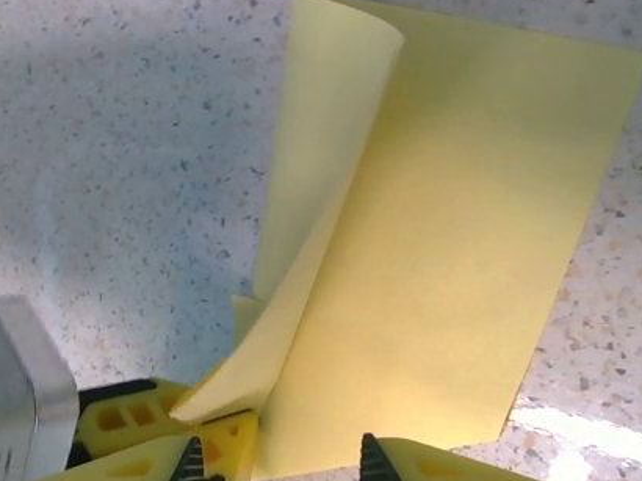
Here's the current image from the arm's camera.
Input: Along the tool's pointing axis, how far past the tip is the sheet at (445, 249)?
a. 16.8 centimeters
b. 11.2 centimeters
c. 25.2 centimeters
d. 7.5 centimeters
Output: d.
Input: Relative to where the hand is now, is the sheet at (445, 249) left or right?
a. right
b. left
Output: a.
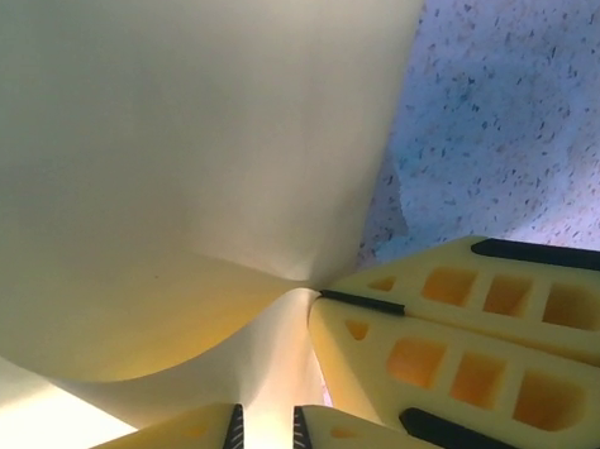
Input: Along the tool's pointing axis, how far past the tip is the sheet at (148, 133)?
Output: 1.6 centimeters
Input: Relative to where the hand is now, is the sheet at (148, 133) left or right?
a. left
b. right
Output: a.
